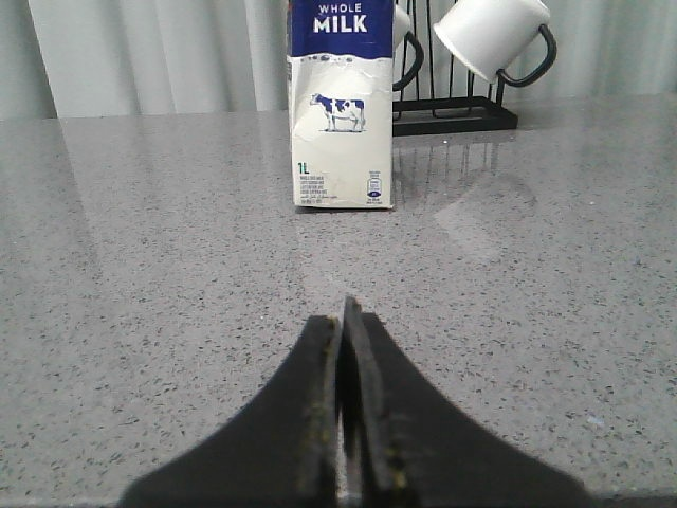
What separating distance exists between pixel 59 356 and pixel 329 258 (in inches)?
6.12

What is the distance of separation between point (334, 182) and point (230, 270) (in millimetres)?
108

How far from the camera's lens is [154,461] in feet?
0.626

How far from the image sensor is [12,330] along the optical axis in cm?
27.3

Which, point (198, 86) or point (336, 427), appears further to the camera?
point (198, 86)

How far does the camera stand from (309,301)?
285mm

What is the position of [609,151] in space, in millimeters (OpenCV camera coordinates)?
(260, -76, 503)

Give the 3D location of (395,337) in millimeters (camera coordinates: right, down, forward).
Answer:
(27, 52, 253)

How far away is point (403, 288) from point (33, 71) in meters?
0.698

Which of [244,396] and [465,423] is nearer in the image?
[465,423]

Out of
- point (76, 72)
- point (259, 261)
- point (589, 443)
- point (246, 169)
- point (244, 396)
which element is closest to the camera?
point (589, 443)

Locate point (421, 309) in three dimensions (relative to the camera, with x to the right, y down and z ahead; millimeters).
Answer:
(43, 41, 272)

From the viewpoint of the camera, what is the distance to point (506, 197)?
40.8cm

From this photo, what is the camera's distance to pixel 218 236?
0.368 m

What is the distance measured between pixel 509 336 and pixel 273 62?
58.2 cm

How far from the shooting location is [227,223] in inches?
15.21

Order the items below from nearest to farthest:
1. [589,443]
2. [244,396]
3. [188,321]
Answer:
[589,443] → [244,396] → [188,321]

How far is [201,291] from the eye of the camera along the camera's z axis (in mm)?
300

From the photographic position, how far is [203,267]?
326 millimetres

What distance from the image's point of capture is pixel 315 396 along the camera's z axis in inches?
3.20

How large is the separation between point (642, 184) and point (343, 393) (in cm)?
40.0

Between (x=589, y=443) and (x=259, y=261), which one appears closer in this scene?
(x=589, y=443)

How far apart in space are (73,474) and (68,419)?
0.031 m
